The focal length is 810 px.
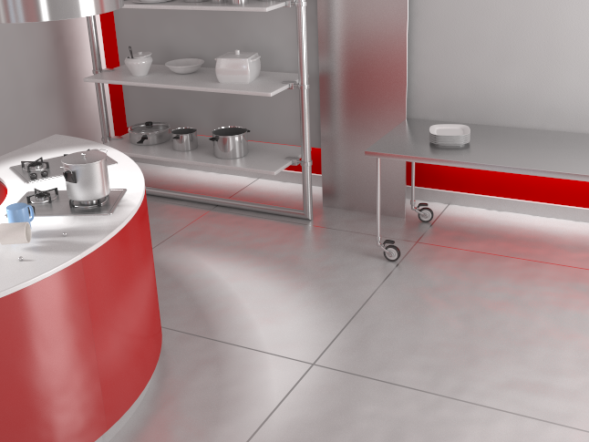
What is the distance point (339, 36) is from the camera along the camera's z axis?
202 inches

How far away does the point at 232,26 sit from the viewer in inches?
218

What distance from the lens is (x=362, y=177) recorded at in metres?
5.43

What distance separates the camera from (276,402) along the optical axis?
3.54 metres

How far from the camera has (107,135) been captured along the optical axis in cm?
596

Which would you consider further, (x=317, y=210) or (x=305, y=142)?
(x=317, y=210)

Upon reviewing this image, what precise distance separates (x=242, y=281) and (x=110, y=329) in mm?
1525

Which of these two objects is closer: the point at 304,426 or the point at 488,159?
the point at 304,426

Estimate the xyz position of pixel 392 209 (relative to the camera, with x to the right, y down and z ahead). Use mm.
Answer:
(652, -79, 5413)

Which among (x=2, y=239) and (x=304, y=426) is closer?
(x=2, y=239)

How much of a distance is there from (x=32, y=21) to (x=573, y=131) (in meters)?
3.14

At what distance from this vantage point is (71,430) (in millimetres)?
3056

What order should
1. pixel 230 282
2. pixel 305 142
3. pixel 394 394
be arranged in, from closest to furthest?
pixel 394 394 < pixel 230 282 < pixel 305 142

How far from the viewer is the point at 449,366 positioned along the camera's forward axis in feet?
12.3

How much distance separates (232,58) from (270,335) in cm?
195

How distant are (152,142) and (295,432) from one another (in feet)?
9.75

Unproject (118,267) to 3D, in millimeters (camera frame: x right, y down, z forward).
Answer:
(-697, 184, 3188)

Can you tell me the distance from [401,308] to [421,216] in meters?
1.17

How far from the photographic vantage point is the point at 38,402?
9.51 ft

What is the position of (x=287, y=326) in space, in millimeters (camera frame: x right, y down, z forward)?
(-36, 540, 4141)

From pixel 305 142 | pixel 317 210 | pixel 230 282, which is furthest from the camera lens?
pixel 317 210

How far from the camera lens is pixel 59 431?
3.01 m

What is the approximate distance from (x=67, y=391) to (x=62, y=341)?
0.21 m
